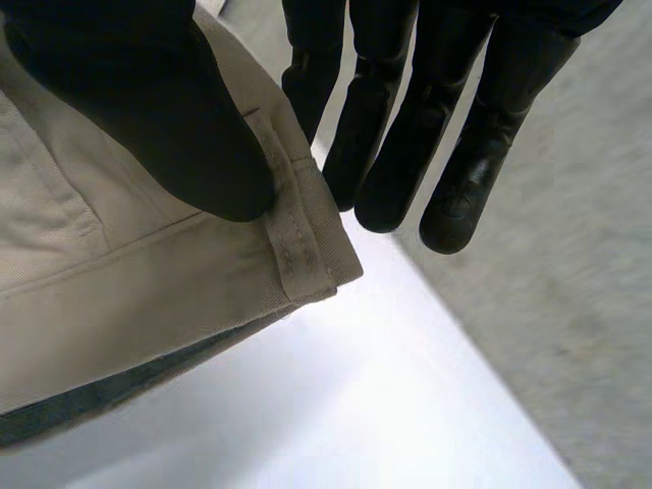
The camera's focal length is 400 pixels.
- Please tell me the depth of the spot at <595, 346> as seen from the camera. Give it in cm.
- About 56.8 centimetres
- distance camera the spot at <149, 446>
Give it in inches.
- About 10.1 inches
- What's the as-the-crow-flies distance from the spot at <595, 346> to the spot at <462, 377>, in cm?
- About 19.2 centimetres
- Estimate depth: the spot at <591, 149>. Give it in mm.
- About 551 millimetres
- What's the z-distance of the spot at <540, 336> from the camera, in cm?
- About 60.9 centimetres
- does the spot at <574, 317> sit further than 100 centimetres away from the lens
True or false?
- False
